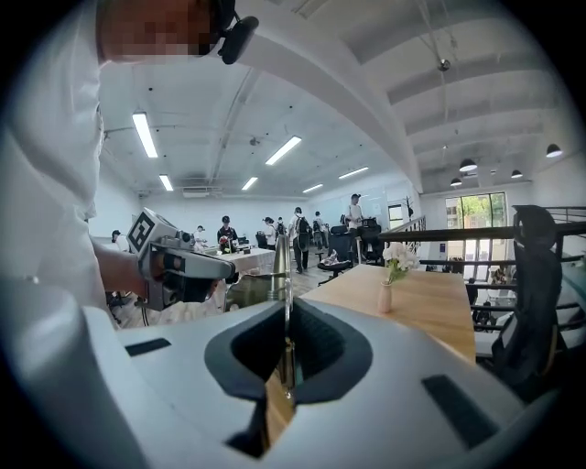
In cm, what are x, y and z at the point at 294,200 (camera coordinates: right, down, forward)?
(9.3, -155.1, 653.7)

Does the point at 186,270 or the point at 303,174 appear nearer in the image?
the point at 186,270

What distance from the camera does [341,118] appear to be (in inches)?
107.69

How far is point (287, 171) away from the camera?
213.28 inches

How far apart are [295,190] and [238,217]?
2.674 m

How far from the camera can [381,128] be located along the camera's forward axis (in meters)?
1.197

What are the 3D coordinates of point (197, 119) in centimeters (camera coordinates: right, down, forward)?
(-187.1, -222.3, 194.0)

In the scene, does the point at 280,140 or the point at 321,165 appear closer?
the point at 280,140

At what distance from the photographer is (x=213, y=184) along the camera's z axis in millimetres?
4832

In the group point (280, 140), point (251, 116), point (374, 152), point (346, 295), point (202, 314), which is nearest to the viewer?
point (346, 295)

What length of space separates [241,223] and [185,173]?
2.800 metres

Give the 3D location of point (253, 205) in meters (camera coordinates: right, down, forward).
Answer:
(-1.690, -1.153, 5.777)

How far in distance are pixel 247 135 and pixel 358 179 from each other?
4.348m

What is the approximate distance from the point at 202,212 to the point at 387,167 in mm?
7455

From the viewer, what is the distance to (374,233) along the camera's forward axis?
2.342 m

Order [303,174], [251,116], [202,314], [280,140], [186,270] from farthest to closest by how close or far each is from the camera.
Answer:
[303,174] → [280,140] → [251,116] → [202,314] → [186,270]

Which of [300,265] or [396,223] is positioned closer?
[300,265]

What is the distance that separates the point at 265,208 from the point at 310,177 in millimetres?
2461

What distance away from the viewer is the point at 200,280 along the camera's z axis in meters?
0.195

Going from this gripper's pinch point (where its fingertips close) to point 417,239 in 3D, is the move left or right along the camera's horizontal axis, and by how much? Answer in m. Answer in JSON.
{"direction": "right", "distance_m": 0.965}

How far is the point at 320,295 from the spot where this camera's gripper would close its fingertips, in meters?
0.717

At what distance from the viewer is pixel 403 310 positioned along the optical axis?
0.450m

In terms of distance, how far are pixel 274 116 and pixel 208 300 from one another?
4058mm

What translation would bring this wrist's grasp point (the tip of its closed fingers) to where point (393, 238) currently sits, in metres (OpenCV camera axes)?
(0.840, -0.001, 0.890)

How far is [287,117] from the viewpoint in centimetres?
261.7

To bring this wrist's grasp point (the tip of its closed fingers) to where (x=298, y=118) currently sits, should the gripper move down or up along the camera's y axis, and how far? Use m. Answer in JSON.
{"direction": "up", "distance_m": 2.707}

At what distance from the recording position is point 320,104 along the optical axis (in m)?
2.304
